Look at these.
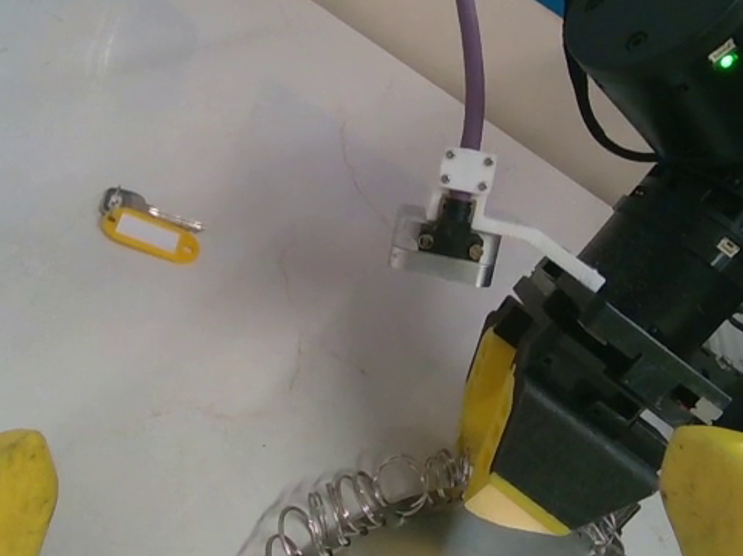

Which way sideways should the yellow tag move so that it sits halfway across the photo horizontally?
Right.
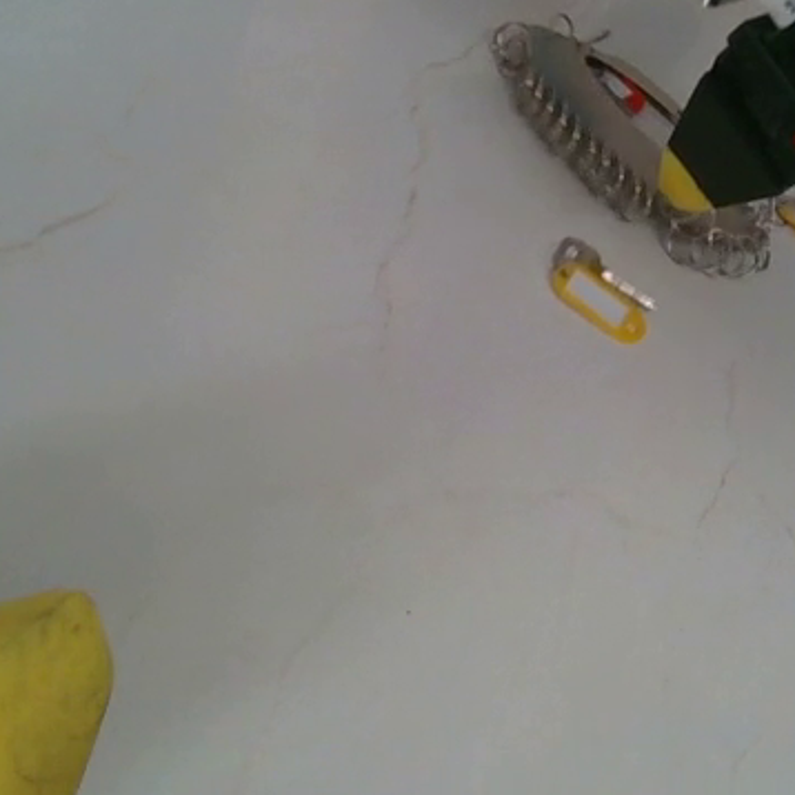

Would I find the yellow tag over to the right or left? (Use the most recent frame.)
Right.
